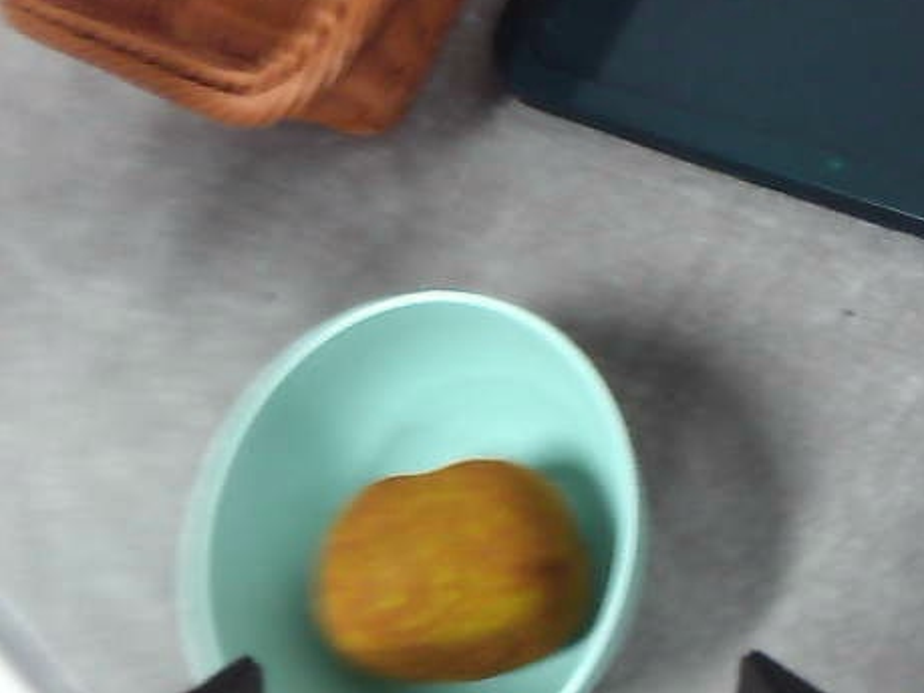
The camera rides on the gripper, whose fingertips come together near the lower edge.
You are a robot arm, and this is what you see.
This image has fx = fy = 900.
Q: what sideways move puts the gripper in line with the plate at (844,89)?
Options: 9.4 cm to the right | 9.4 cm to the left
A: 9.4 cm to the right
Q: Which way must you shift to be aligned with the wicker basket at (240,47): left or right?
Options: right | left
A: left
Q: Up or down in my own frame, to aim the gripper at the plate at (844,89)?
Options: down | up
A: up
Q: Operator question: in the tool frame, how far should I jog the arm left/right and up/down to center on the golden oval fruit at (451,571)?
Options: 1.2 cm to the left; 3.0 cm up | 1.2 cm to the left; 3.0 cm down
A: 1.2 cm to the left; 3.0 cm down
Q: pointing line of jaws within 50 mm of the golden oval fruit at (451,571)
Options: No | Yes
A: Yes
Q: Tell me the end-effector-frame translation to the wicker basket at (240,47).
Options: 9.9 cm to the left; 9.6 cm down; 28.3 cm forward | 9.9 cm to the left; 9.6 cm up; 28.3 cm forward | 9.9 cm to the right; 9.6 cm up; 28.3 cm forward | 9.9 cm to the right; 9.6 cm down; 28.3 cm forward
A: 9.9 cm to the left; 9.6 cm up; 28.3 cm forward
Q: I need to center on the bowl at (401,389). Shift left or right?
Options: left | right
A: left
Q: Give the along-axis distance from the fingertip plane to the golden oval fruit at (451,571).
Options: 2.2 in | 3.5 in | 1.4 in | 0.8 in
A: 3.5 in
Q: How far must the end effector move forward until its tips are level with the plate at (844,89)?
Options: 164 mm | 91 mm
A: 164 mm
